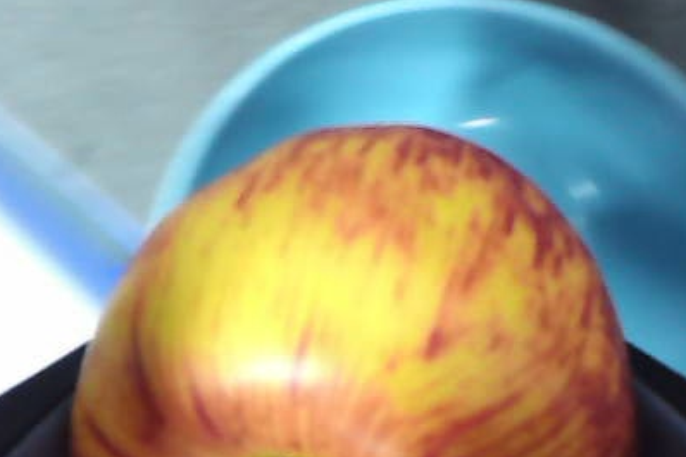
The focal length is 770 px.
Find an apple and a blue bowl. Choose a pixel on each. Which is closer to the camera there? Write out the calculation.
Apple: at (366, 340), depth ~ 7.6 cm
Blue bowl: at (626, 145), depth ~ 16.7 cm
Compare the depths: 7.6 < 16.7
Closer: apple
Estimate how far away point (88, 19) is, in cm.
22.2
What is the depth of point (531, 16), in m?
0.14
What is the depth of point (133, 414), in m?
0.08
